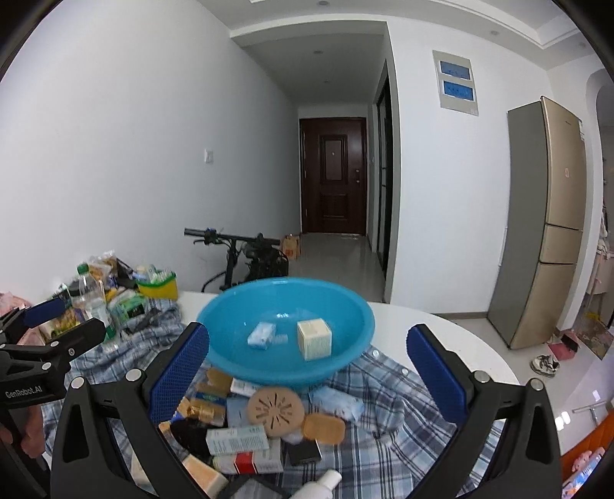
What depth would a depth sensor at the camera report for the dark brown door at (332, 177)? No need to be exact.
4.1 m
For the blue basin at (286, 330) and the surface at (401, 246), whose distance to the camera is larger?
the surface at (401, 246)
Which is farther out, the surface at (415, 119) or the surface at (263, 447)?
the surface at (415, 119)
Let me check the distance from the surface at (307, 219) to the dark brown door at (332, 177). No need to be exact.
0.9 m
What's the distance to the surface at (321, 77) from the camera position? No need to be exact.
2.4 m
